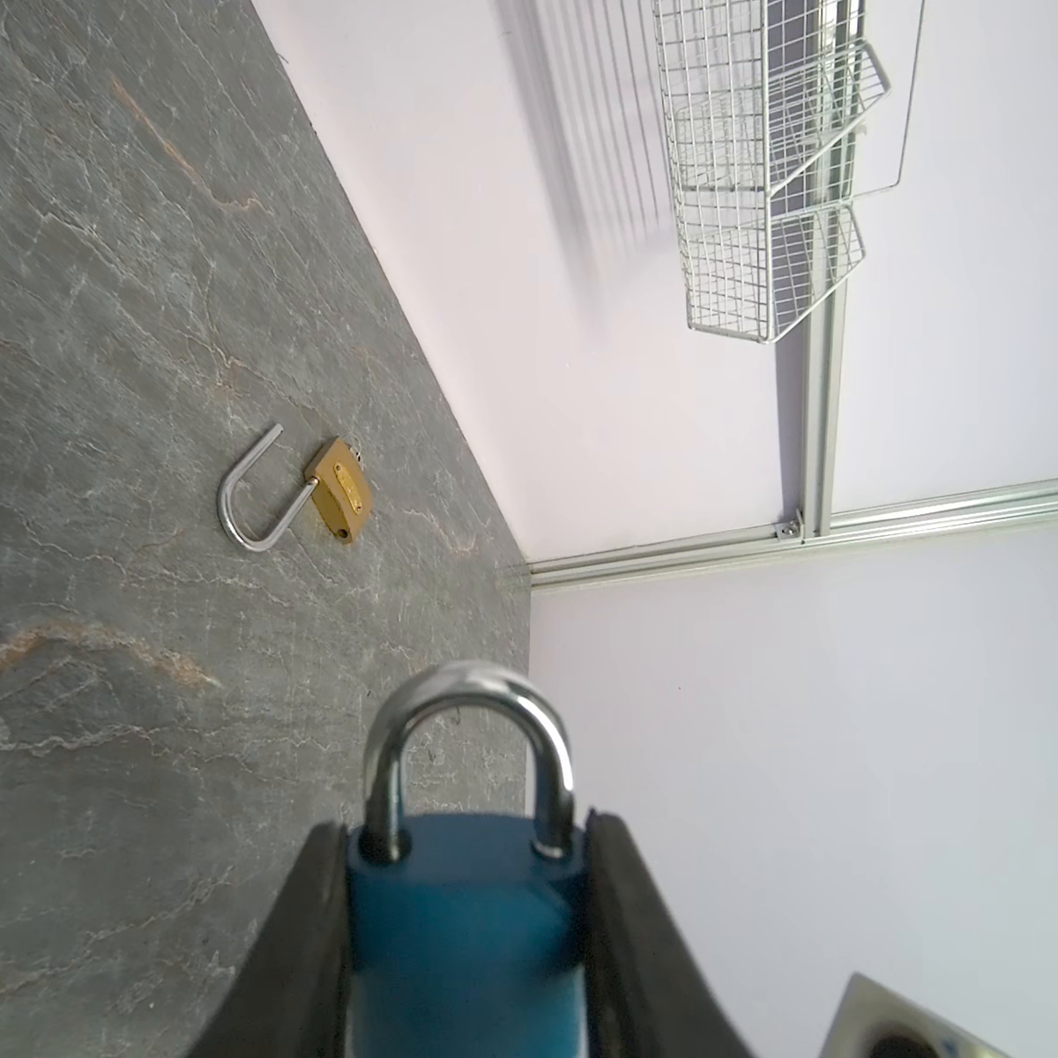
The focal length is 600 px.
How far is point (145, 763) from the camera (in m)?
0.25
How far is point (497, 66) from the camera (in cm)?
47.6
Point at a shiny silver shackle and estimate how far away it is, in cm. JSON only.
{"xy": [451, 685], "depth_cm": 9.1}
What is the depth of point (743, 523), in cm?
83.9
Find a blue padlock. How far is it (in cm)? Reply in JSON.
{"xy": [463, 887], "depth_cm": 7.8}
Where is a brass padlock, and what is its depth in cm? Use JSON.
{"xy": [346, 490], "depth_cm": 40.8}
